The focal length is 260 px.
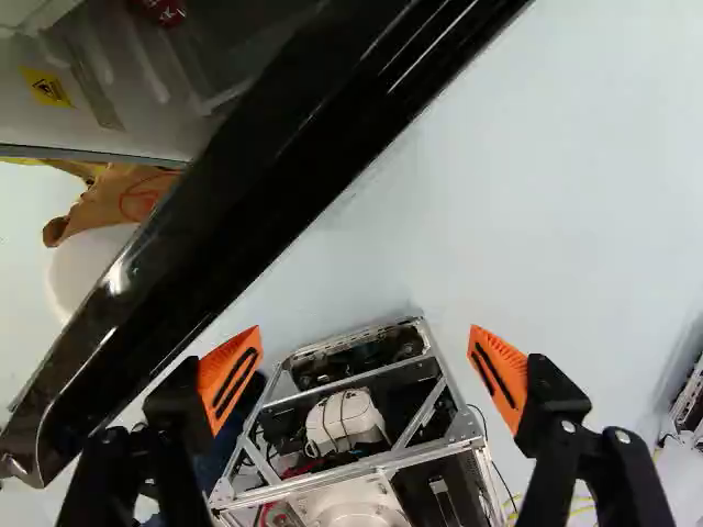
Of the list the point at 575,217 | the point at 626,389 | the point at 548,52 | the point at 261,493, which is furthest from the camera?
the point at 626,389

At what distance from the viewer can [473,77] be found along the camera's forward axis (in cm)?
73.8

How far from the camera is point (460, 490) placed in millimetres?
513

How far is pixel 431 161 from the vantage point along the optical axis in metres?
0.810

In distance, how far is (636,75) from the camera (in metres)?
0.728

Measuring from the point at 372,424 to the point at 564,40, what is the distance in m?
1.130

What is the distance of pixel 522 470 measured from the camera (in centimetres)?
120.1

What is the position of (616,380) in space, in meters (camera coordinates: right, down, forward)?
(1.054, 0.439, 1.063)

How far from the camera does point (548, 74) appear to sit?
728 millimetres

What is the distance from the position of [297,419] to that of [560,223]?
1.012 meters

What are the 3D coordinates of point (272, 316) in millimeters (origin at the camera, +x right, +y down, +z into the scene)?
(-331, 158, 976)

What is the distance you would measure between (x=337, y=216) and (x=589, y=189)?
2.675 ft

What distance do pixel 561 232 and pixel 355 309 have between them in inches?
29.60

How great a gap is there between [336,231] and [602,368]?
3.904ft

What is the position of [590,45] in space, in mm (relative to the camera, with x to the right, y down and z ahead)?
(640, -643, 705)

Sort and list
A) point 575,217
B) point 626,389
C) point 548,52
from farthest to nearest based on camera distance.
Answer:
1. point 626,389
2. point 575,217
3. point 548,52

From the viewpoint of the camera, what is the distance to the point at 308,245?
2.937 feet

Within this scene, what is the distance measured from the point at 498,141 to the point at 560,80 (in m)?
0.224

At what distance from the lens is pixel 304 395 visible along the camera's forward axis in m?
0.711

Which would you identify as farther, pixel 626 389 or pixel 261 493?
pixel 626 389

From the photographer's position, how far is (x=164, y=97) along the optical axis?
34.3 centimetres

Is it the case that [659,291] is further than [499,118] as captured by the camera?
Yes

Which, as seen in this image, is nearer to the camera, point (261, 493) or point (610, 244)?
point (261, 493)
